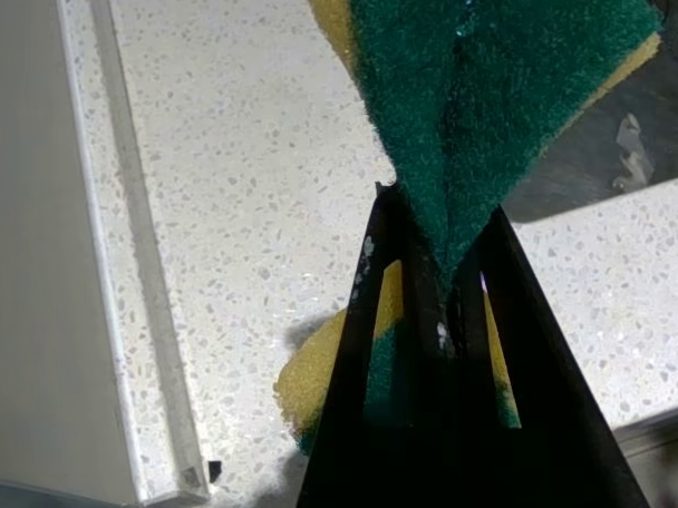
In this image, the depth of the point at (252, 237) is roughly 33.4cm.
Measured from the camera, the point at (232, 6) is 39.0cm away.
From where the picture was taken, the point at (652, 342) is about 30.5cm away.
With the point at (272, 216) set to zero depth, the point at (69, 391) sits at -10.6cm.
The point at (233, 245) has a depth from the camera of 33.2cm.
